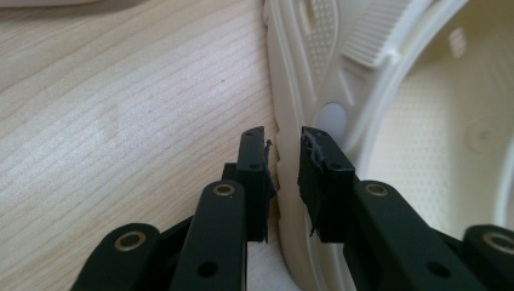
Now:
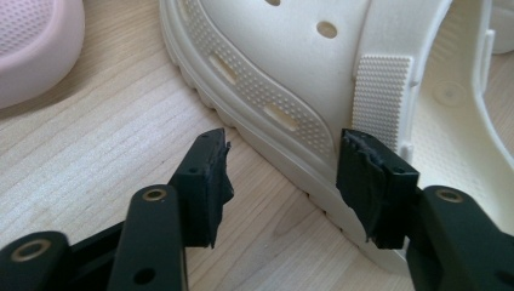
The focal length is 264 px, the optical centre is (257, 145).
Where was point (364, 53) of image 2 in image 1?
moved
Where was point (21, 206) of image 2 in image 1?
[92, 99]
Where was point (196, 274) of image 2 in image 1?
hidden
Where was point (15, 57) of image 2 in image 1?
out of view
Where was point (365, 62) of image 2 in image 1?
moved
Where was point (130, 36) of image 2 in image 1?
out of view
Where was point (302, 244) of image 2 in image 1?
hidden
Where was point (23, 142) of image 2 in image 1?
[98, 40]
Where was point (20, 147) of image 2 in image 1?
[94, 44]
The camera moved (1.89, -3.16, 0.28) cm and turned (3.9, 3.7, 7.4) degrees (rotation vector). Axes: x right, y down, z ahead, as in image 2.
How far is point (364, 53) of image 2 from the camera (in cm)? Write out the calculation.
In image 1: it moved, so can't triangulate
Depth ≈ 9.3 cm
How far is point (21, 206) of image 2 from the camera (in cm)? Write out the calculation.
In image 1: (92, 99)
Lens distortion: small
With the camera's turn undone = (92, 99) rotated by (-3.9, -3.7, -7.4) degrees = (65, 139)
Parallax in y = 139 - 206 = -67 px
Pixels from centre = 139 - 145 = -6 px
Depth = (focal length * move down - pixels from centre * move ahead) / parallax = (264 * (-3.16) - (-6) * 0.28) / (-67) = (-834.24 - (-1.68)) / (-67) = -832.56 / (-67) = 12.4 cm
